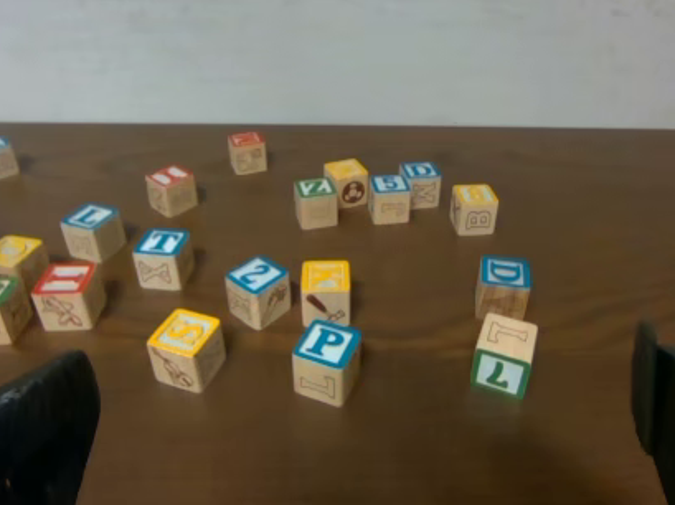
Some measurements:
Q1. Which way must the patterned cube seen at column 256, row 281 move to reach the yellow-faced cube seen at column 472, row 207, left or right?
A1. right

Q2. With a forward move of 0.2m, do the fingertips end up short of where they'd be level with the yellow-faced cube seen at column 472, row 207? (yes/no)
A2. yes

